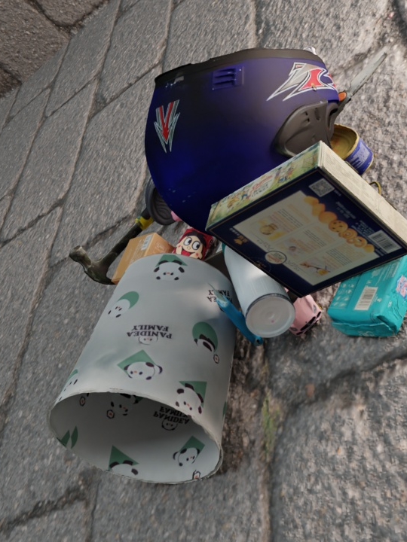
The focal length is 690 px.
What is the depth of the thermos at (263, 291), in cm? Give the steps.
Edge pixels: (229, 247), (263, 338)
Real size across the line of sight ≈ 13.8 cm
Size in the image = sqrt((263 - 229)^2 + (338 - 247)^2) = 97 px
Depth = focal length * real size / size in the image = 690 * 13.8 / 97 = 98.2 cm
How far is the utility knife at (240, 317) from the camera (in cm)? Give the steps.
Edge pixels: (213, 289), (260, 344)
Real size across the line of sight ≈ 9.8 cm
Size in the image = sqrt((260 - 213)^2 + (344 - 289)^2) = 72 px
Depth = focal length * real size / size in the image = 690 * 9.8 / 72 = 93.9 cm
